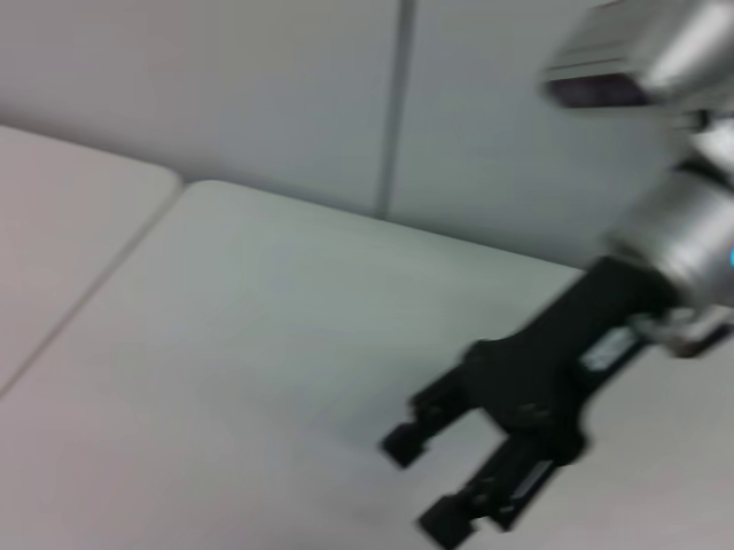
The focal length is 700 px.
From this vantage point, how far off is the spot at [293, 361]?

475 mm

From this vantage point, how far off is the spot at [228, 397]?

447 mm

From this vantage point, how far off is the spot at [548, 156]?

540 mm

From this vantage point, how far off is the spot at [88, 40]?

588 mm

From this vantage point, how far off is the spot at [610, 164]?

532 mm

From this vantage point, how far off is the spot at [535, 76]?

502 mm

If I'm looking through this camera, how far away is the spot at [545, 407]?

280 mm

